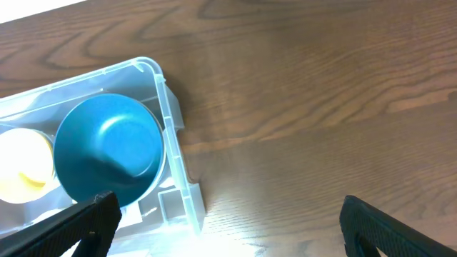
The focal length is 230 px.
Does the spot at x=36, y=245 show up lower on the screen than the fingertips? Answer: Yep.
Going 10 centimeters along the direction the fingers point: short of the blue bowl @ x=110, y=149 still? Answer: yep
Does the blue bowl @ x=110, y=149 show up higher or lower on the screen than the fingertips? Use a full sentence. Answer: In the picture, the blue bowl @ x=110, y=149 appears higher than the fingertips.
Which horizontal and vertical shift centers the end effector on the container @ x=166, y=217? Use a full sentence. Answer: The planar move that aligns the end effector with the container is 10.9 centimeters left and 24.6 centimeters down.
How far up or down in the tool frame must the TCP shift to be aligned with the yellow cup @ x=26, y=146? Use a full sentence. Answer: The up/down offset of the yellow cup @ x=26, y=146 from the tool axis, in gripper coordinates, is 11.6 centimeters down.
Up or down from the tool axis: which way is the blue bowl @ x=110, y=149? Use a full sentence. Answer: To aim directly at the blue bowl @ x=110, y=149, the end effector must shift, in its own frame, down.
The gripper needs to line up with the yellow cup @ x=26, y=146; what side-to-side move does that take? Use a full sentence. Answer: The left/right displacement of the yellow cup relative to the tool tip is 33.5 centimeters left.
